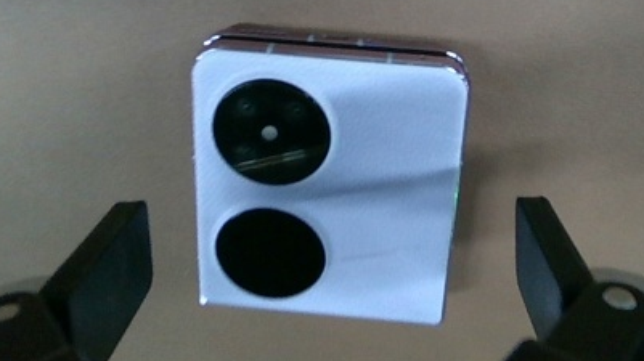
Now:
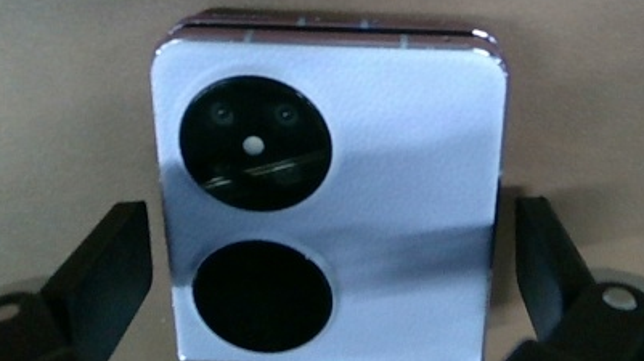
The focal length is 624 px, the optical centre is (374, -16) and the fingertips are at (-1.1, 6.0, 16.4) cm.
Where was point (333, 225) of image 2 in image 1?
[329, 198]
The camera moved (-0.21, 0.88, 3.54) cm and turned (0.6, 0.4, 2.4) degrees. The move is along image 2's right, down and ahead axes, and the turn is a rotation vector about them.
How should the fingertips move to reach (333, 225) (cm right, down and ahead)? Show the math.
Same point in image 1: (329, 198)
Lens distortion: small
Without the rotation = (329, 198) rotated by (-0.6, -0.4, -2.4) degrees = (334, 207)
Parallax in y = 207 - 225 = -18 px
Pixels from centre = 207 - (-16) = 223 px
Depth = (focal length * move down - pixels from centre * move ahead) / parallax = (624 * 0.88 - 223 * 3.54) / (-18) = (549.12 - 789.42) / (-18) = -240.3 / (-18) = 13.4 cm
Right of the camera = (x - centre x) * depth / focal length = (333 - 374) * 13.4 / 624 = -0.9 cm
Down from the camera = (y - centre y) * depth / focal length = (225 - (-16)) * 13.4 / 624 = 5.2 cm
From the fingertips = (right, down, depth) - fingertips = (-0.9, 5.2, 13.4) - (-1.1, 6.0, 16.4) = (0.2, -0.8, -3.0) cm
Is that point where the fingertips would close? maybe
